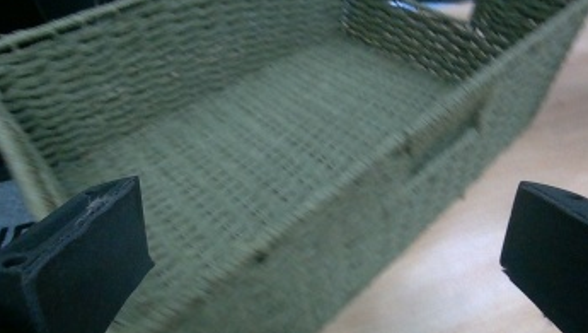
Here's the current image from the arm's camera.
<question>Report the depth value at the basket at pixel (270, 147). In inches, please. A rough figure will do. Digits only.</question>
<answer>14</answer>
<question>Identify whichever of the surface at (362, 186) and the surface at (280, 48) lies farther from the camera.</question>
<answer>surface at (280, 48)</answer>
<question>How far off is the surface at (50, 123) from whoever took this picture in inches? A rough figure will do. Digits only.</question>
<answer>12</answer>
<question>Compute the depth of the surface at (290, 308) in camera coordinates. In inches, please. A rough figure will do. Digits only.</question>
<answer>7</answer>
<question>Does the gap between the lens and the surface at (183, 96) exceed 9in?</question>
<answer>yes</answer>
